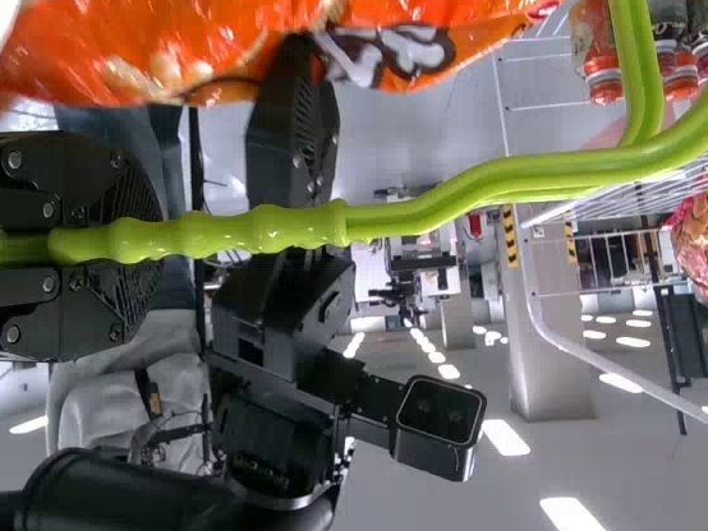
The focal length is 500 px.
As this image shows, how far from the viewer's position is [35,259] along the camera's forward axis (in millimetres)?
135

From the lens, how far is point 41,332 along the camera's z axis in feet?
0.45

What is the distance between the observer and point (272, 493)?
0.28m

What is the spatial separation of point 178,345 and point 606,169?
1206 millimetres

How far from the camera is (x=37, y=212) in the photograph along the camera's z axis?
0.425 feet

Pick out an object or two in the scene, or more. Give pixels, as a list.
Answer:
- orange snack bag (182, 26)

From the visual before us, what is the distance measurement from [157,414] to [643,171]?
1.18m

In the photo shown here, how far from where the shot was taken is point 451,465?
25.8 cm

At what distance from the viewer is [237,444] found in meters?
0.29

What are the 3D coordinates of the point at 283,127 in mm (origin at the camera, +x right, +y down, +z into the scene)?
(-32, -62, 220)

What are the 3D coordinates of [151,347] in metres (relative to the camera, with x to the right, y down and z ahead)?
(-0.488, 0.199, 1.196)

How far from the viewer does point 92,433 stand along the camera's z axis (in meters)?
1.07

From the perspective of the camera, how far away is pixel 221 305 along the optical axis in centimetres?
24.8

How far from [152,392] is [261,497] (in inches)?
37.96
